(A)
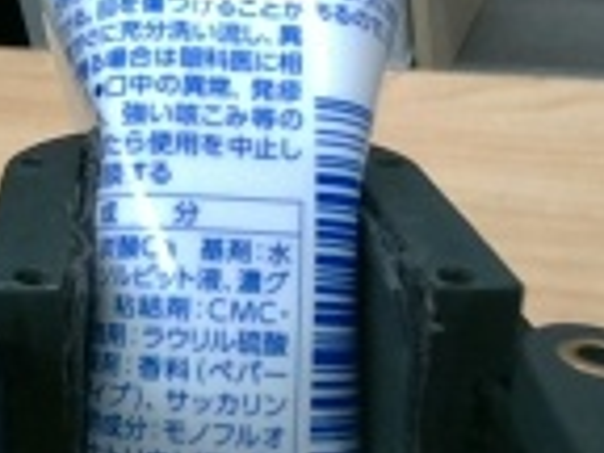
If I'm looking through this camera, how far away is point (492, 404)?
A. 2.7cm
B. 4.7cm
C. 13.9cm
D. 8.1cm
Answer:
D. 8.1cm
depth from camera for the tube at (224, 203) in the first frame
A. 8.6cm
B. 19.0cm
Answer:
A. 8.6cm
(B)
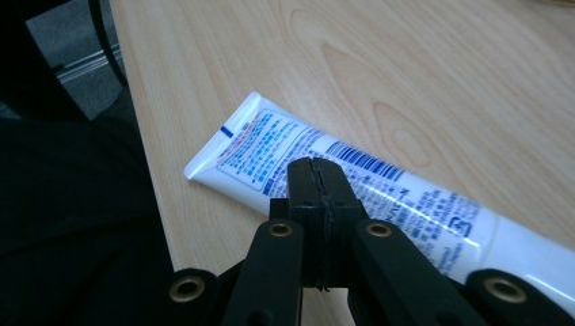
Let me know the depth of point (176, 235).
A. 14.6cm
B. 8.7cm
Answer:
A. 14.6cm
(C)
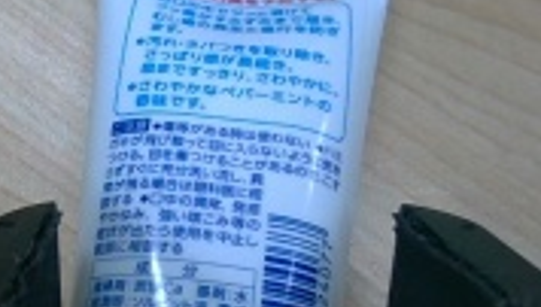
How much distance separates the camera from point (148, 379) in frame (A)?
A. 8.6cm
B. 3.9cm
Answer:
A. 8.6cm
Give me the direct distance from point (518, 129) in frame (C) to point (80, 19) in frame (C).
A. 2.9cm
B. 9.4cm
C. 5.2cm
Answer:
B. 9.4cm
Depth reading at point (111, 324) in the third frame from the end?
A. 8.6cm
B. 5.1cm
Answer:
A. 8.6cm
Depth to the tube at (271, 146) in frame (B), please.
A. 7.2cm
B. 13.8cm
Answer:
B. 13.8cm
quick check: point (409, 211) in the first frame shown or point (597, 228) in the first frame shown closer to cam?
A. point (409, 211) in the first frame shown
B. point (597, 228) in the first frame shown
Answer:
A. point (409, 211) in the first frame shown
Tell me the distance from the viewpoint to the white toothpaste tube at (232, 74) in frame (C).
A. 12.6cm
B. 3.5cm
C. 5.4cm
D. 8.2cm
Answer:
A. 12.6cm
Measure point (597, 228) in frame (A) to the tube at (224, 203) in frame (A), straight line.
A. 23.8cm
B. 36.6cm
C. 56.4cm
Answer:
A. 23.8cm
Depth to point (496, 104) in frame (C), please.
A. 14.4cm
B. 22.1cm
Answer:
A. 14.4cm
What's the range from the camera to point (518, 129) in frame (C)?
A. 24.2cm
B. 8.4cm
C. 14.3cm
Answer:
C. 14.3cm
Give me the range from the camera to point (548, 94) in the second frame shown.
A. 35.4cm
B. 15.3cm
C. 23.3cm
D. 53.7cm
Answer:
B. 15.3cm
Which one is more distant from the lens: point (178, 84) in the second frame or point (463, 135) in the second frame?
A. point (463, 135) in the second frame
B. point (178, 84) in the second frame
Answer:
B. point (178, 84) in the second frame
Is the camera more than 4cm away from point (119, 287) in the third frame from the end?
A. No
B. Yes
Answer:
B. Yes
